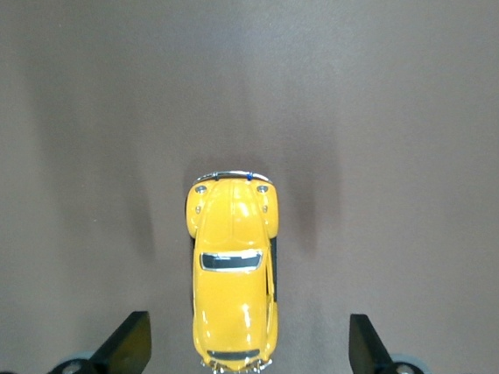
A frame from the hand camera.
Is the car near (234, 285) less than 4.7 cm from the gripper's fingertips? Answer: yes
